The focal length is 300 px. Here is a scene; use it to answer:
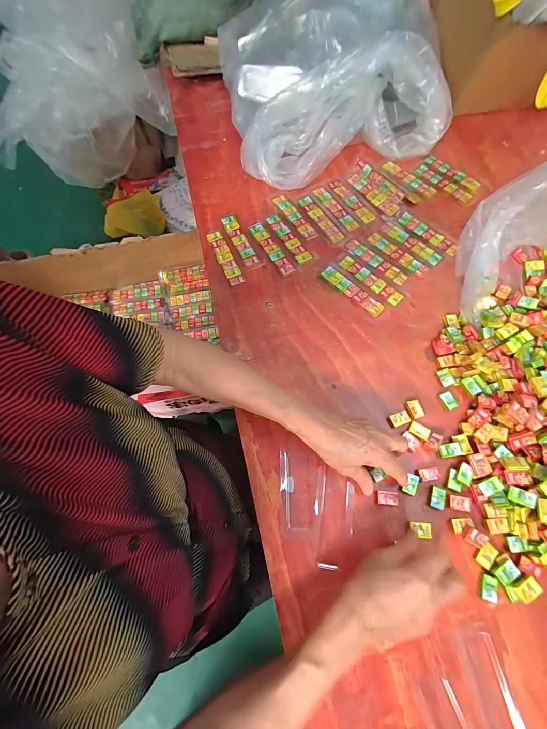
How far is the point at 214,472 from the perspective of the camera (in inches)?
17.10

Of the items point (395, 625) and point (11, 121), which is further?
point (11, 121)

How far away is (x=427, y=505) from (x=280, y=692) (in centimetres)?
24.9

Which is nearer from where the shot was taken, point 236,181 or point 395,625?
point 395,625

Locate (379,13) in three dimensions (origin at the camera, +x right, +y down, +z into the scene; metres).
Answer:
(0.248, -0.819, 0.695)

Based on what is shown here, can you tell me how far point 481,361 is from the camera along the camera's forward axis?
412 millimetres

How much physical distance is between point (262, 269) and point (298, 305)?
94 millimetres

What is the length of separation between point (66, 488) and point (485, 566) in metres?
0.444

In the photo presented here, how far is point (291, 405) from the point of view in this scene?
0.346 metres

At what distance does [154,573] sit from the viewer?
278 mm

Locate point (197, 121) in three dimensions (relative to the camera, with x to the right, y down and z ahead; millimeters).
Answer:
(-169, -542, 665)

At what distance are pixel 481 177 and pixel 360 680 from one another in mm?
858

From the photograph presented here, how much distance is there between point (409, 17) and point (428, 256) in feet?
1.952

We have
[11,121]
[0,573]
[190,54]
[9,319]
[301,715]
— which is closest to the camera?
[0,573]

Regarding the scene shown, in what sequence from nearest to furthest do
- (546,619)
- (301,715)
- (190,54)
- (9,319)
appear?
1. (9,319)
2. (301,715)
3. (546,619)
4. (190,54)

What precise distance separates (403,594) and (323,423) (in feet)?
0.559

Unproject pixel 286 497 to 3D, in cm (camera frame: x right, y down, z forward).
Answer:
(1.6, 17.1, 38.3)

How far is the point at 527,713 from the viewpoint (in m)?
0.306

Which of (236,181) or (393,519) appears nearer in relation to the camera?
(393,519)

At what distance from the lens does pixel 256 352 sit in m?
0.459

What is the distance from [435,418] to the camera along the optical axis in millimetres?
418

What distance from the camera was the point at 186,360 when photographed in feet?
1.120

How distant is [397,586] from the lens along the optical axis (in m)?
0.271
